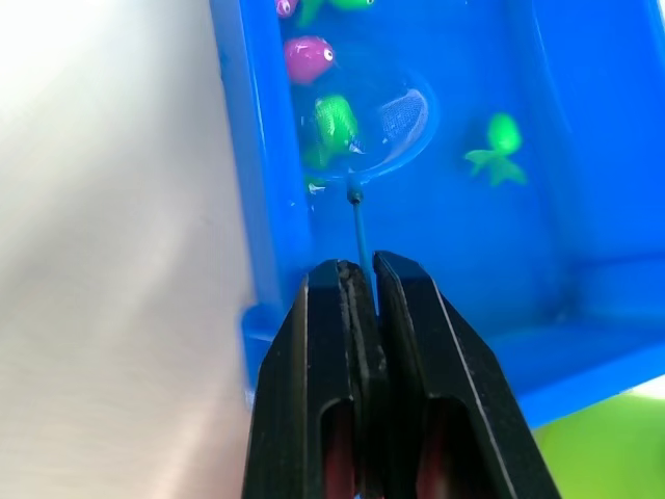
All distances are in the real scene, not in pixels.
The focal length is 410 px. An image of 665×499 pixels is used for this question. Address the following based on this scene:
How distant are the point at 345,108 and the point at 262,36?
5.6cm

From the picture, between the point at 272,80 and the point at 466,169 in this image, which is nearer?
the point at 272,80

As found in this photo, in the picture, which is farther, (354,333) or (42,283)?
(42,283)

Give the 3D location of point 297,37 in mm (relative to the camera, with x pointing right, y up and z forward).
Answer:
(-13, 80, 156)

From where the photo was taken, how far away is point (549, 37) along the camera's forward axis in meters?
0.198

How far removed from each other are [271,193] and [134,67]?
0.337ft

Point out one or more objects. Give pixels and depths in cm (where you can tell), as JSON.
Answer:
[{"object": "green fish", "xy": [335, 120], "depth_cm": 15.1}, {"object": "net", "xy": [384, 124]}]

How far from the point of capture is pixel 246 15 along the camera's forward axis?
10.1 cm

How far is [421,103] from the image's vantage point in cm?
17.6

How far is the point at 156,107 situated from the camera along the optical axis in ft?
0.515

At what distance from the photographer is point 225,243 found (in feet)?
0.510

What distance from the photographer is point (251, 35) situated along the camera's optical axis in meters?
0.101

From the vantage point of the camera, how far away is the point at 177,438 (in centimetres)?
13.9

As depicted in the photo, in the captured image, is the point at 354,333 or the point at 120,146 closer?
the point at 354,333

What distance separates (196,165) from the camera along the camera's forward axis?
0.514 feet

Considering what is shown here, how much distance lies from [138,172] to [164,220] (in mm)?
21

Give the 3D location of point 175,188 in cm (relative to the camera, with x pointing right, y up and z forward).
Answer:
(-5.9, 2.2, 15.3)

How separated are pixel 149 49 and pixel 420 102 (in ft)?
0.369
